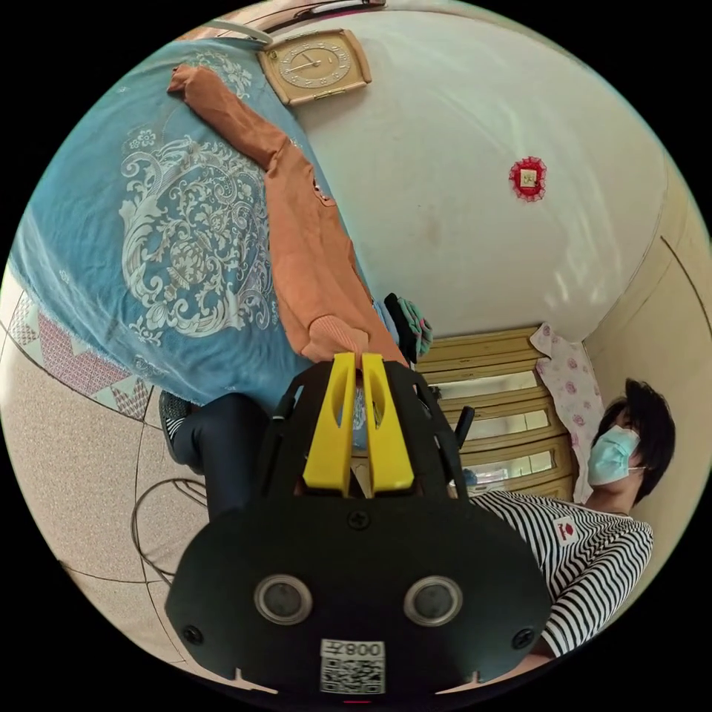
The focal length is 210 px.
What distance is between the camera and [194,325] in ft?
1.063

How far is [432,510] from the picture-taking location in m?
0.049

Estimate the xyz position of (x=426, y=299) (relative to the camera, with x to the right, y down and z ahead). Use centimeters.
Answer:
(72.4, -67.3, 210.8)

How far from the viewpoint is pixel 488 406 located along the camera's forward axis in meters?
2.199

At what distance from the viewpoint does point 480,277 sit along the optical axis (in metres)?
1.743

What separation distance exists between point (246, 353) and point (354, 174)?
1.358m

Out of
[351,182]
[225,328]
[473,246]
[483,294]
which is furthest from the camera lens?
[483,294]

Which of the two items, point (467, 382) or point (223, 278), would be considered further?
point (467, 382)

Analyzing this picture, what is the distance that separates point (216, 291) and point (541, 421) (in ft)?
10.154

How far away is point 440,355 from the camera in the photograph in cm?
262.2

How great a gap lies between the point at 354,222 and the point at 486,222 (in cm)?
103.8

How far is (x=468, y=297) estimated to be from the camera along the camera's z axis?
6.612 feet

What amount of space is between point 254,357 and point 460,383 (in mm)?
2502

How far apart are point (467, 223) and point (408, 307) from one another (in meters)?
0.851

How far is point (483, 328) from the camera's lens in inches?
99.18

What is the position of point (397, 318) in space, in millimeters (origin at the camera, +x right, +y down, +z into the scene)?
(321, -356, 1661)

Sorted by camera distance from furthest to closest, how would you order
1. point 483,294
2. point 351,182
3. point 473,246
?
point 483,294
point 473,246
point 351,182

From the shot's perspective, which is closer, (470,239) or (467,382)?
(470,239)

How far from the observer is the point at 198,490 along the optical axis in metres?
0.772

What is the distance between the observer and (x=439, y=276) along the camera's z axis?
1807mm

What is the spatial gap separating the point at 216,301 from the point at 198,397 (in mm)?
366

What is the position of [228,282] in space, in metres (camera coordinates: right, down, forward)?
(-0.304, -0.185, 0.412)
